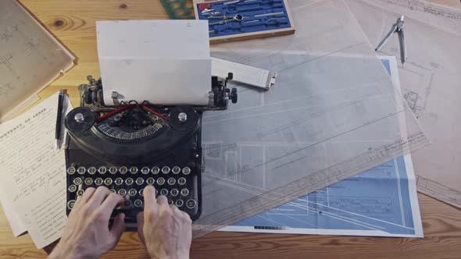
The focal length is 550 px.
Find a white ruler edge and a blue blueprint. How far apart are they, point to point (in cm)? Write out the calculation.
White ruler edge: pixel (243, 73), depth: about 119.2 cm
Blue blueprint: pixel (351, 205), depth: about 109.4 cm
Gap across the image: about 34.8 cm
Depth gap = 119.2 - 109.4 = 9.8 cm
Straight-line distance = sqrt(gap across the image^2 + depth gap^2) = sqrt(34.8^2 + 9.8^2) = 36.2 cm
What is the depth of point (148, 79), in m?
0.98
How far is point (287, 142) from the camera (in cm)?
114.8
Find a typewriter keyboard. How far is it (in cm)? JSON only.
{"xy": [136, 184], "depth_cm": 100.4}
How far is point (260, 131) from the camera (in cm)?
115.6
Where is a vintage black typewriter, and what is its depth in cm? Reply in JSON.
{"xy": [138, 148], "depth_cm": 98.0}
